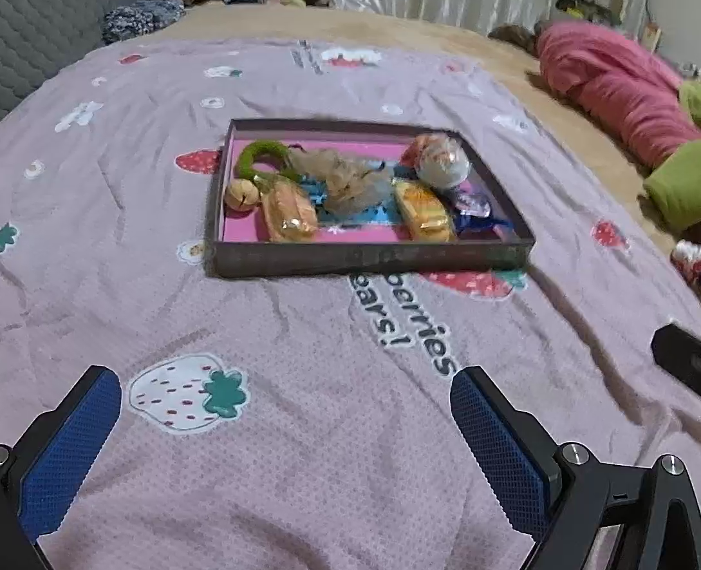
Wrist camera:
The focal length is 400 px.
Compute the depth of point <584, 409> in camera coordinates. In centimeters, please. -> 26.0
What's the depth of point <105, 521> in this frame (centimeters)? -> 16.0
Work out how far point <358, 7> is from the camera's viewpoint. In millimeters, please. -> 2058
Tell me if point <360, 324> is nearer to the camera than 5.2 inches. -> no
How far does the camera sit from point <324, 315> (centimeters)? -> 30.3
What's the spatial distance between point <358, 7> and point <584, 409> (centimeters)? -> 256.0
